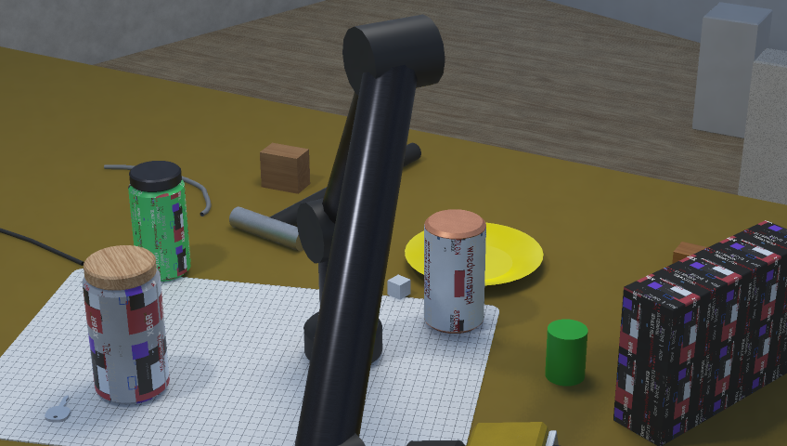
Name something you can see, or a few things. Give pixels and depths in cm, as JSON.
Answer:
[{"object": "key", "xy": [58, 412], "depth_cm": 135.5}, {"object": "cylinder", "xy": [566, 352], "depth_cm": 138.4}]

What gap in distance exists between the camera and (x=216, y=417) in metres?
1.351

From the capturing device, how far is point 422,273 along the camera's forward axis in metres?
1.584

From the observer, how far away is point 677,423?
1311 mm

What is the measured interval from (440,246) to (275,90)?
325.7cm

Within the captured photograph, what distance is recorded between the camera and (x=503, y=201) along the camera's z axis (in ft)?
5.895

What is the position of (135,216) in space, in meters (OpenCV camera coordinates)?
(-0.295, -0.007, 1.569)

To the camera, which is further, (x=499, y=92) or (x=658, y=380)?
(x=499, y=92)

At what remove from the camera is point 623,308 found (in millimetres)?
1288

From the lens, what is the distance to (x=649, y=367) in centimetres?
128.4

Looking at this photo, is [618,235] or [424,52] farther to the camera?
[618,235]

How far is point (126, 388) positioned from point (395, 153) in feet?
1.328

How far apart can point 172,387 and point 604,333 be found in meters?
0.468

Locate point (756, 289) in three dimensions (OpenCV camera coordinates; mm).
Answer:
(350, 64, 1322)

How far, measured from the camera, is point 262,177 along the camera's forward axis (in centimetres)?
183.2

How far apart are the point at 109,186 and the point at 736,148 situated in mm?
2737

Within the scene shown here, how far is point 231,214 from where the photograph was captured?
1716mm
